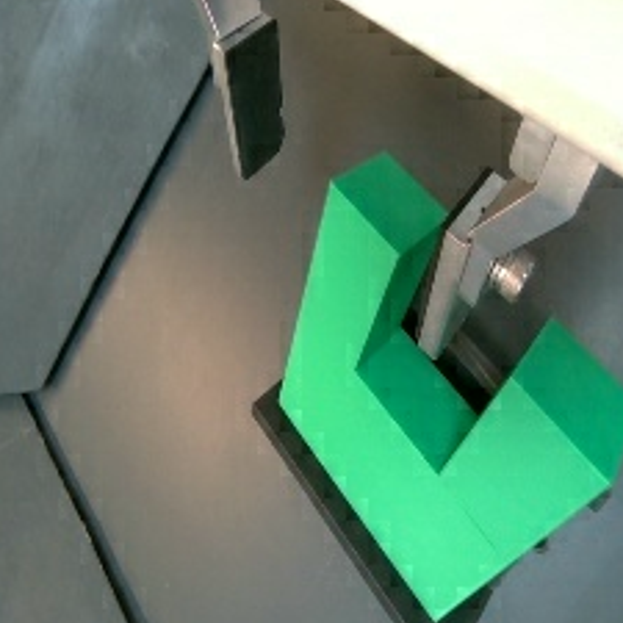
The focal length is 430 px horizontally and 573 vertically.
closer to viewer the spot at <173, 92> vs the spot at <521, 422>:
The spot at <521, 422>.
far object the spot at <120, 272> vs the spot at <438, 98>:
The spot at <120, 272>.
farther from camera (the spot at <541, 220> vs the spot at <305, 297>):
The spot at <305, 297>.
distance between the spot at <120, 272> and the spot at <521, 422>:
27.0 centimetres.
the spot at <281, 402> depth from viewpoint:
21.2 centimetres.
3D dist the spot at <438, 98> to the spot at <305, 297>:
11.7 centimetres.
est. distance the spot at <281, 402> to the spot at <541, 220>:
14.5 centimetres.
